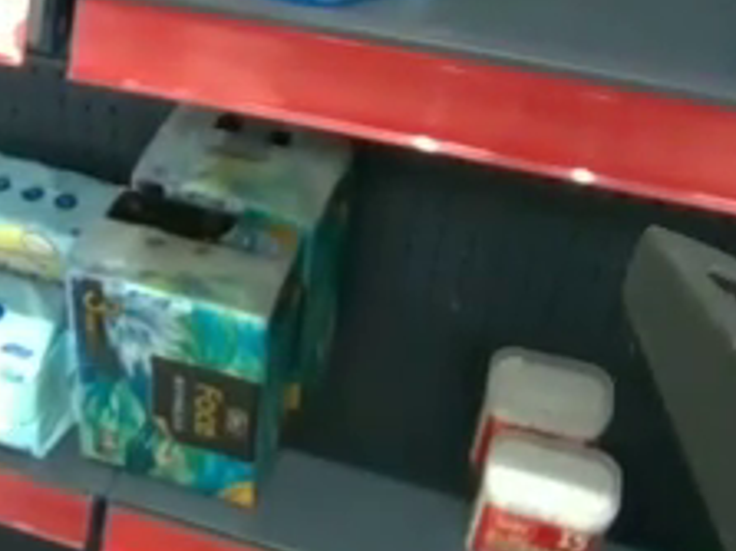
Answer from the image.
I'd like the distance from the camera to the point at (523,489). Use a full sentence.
The point at (523,489) sits 28.4 inches from the camera.
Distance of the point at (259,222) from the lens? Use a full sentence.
From the viewpoint of this photo, the point at (259,222) is 27.3 inches away.
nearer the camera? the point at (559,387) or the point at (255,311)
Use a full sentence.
Looking at the point at (559,387) and the point at (255,311), the camera sits closer to the point at (255,311).
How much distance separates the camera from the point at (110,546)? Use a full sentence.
The depth of the point at (110,546) is 29.1 inches.
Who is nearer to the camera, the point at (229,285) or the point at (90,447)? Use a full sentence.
Of the point at (229,285) and the point at (90,447), the lower depth value goes to the point at (229,285).
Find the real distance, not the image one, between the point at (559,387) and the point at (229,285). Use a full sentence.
A straight line from the point at (559,387) to the point at (229,285) would be 10.5 inches long.
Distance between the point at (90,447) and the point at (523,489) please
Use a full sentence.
Measured in 3D, the distance from the point at (90,447) to the point at (523,489) is 11.4 inches.
